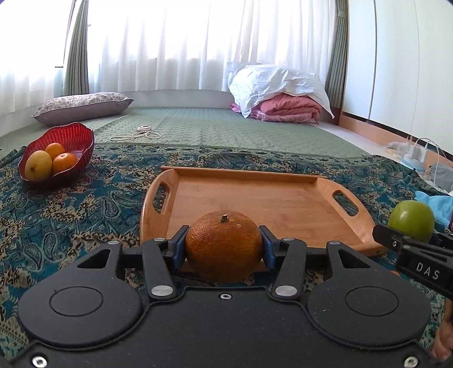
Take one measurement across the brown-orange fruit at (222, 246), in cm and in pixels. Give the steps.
Physical size ~ 4.3 cm
Endpoints: (185, 246), (262, 246)
Apparent size = 262 - 185 = 77 px
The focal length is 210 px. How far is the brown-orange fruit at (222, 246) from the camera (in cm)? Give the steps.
Depth = focal length * physical size / apparent size = 210 * 4.3 / 77 = 11.7 cm
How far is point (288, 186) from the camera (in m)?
0.441
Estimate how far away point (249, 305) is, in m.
0.055
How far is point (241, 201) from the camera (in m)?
0.369
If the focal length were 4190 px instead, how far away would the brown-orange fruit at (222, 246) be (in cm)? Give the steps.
Depth = focal length * physical size / apparent size = 4190 * 4.3 / 77 = 234.0 cm
